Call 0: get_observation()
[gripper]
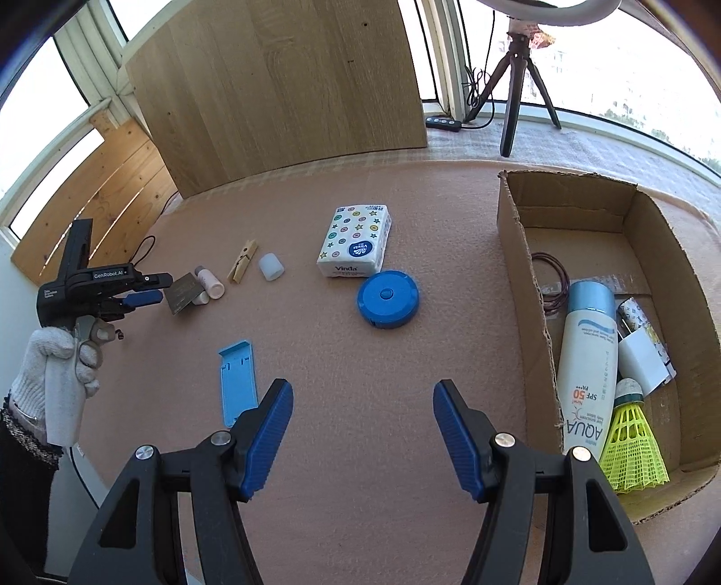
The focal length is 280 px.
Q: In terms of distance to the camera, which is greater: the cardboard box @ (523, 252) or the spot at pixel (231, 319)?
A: spot at pixel (231, 319)
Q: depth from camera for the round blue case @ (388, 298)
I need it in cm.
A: 22
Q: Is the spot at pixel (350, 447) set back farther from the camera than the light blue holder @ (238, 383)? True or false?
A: False.
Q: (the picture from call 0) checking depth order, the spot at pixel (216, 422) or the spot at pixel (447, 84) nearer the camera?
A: spot at pixel (216, 422)
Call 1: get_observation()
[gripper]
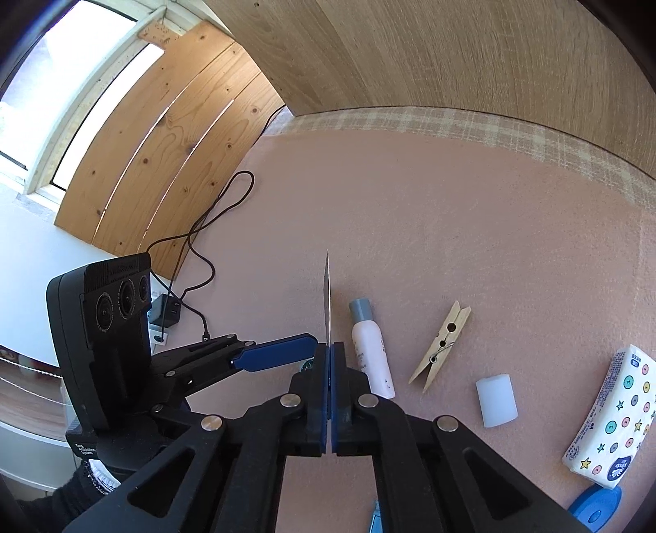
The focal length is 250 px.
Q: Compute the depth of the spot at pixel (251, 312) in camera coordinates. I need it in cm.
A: 26
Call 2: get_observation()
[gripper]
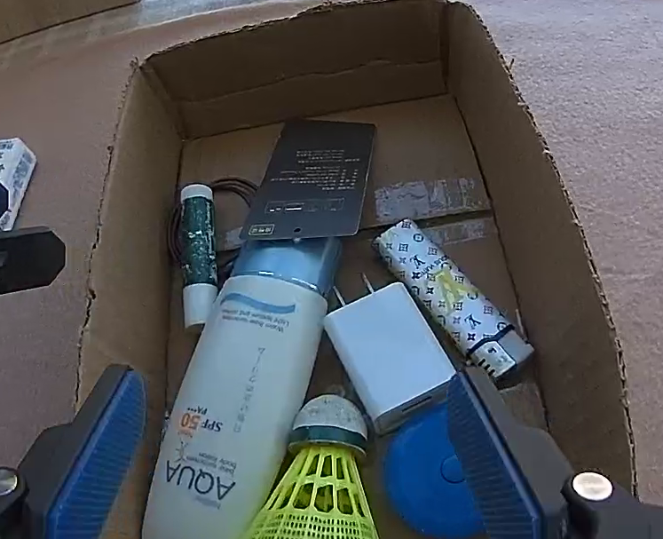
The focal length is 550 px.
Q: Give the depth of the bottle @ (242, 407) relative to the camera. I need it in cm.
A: 19
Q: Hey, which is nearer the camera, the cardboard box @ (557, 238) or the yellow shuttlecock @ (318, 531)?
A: yellow shuttlecock
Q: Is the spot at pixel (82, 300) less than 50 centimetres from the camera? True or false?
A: True.
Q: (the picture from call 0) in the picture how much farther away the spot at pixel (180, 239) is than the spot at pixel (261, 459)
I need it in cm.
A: 34
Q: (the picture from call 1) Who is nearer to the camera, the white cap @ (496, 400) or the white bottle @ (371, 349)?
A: white cap
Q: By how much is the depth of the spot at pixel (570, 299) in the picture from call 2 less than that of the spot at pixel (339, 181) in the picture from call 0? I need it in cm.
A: 17
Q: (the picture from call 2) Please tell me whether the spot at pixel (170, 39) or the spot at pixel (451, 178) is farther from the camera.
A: spot at pixel (170, 39)
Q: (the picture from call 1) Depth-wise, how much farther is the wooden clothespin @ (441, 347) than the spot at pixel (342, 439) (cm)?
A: 7
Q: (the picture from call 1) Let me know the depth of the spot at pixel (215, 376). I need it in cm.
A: 15
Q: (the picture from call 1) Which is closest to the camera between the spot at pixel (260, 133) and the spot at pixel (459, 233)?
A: spot at pixel (459, 233)
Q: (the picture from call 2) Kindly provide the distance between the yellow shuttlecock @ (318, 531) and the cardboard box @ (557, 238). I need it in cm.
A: 13
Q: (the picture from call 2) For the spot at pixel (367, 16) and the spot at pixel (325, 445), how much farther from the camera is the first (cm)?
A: 6
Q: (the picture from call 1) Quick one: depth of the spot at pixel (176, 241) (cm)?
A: 39
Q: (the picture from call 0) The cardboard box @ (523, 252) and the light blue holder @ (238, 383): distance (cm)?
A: 25
